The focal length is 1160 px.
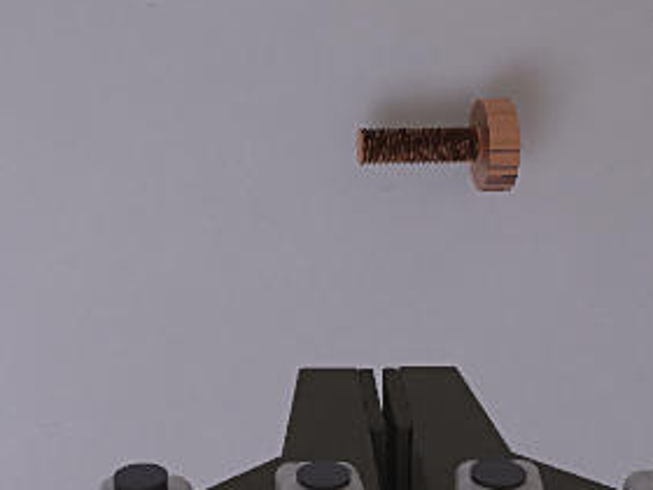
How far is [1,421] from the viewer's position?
10.10 inches

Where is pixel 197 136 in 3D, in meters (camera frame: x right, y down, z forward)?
(-0.027, -0.023, 0.245)

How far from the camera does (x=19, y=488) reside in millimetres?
261

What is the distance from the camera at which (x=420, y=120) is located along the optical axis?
249 millimetres

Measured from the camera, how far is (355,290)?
258 millimetres

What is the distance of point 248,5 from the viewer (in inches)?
9.42

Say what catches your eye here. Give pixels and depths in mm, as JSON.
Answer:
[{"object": "bolt", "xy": [469, 143], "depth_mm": 238}]

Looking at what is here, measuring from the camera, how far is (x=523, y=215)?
25.7 centimetres

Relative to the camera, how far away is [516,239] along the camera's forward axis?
0.848ft

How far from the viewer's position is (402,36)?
9.62 inches
